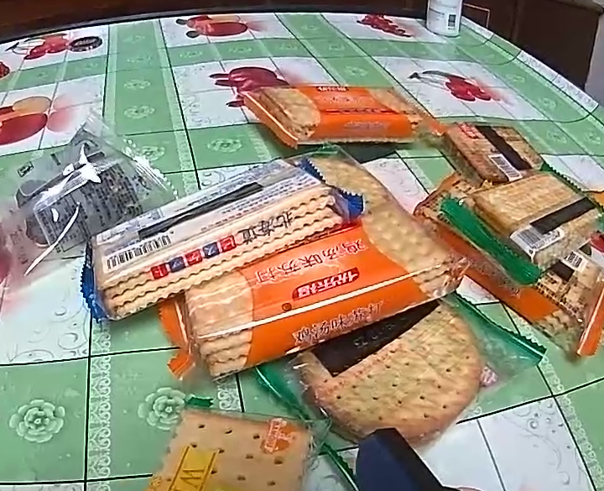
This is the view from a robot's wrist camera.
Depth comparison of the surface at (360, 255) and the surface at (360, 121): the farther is the surface at (360, 121).
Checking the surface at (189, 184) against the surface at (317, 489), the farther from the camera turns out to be the surface at (189, 184).
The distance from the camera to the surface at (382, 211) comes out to 0.232m.
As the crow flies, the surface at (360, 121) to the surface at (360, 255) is 0.153m.
